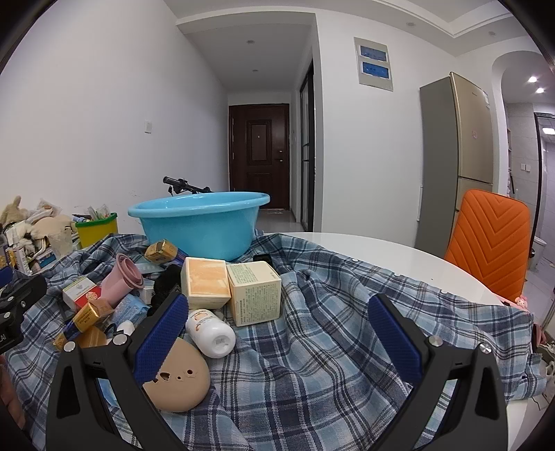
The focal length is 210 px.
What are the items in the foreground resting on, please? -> A crumpled plaid cloth
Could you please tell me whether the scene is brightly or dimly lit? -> Brightly lit
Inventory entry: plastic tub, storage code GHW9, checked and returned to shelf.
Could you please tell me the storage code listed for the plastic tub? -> The storage code listed for the plastic tub is GHW9.
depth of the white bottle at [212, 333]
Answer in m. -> Around 0.175 m.
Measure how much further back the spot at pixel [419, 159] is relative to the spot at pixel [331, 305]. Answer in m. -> Around 1.217 m.
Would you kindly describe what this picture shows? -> A cluttered table in a white-walled room holds a blue tub, pale blocks, a white bottle and other small items on a plaid cloth, with an orange chair to the right and a dark door in the background.
